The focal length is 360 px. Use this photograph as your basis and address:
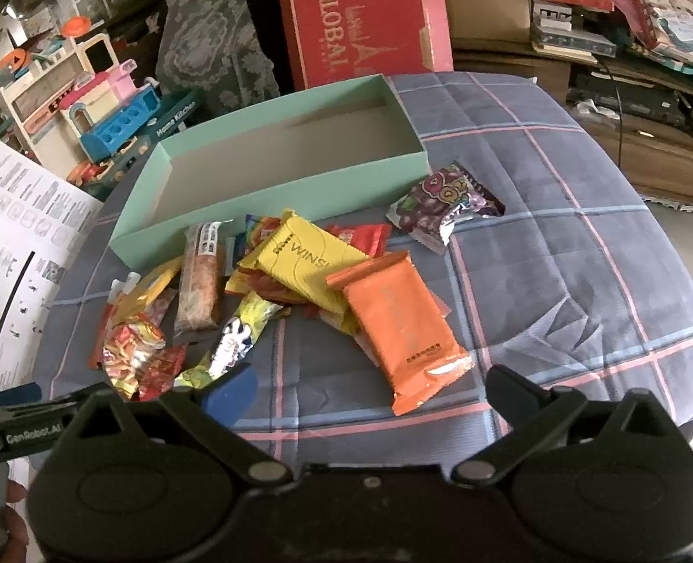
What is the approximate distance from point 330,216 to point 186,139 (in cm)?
31.7

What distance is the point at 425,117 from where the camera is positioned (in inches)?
18.36

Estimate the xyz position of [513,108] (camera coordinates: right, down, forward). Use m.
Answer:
(0.251, -0.266, 0.453)

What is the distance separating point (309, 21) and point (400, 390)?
0.721 meters

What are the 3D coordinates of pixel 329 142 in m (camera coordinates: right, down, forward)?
(-0.025, -0.192, 0.465)

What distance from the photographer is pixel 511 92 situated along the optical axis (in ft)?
1.609

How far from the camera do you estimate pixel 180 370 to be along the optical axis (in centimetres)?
27.8

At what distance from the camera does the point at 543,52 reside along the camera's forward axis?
0.561 meters

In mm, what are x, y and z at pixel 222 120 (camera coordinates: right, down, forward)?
(-197, -249, 490)

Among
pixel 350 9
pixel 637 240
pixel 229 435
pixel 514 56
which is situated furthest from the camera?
pixel 514 56

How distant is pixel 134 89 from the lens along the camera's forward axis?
869 millimetres

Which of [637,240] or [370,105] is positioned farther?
[370,105]

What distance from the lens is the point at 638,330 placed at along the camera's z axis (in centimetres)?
22.6

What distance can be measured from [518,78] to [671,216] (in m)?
0.795

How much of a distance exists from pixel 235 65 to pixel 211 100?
18.7cm

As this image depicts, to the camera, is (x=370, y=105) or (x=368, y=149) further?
(x=370, y=105)

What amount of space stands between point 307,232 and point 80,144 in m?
0.912

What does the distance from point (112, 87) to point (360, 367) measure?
1.119 meters

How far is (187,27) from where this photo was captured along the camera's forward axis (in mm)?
925

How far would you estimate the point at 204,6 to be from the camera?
2.878ft

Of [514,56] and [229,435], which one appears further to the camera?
[514,56]

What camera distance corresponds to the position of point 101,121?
2.491ft

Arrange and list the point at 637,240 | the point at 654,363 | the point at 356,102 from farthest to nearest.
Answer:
the point at 356,102 > the point at 637,240 > the point at 654,363
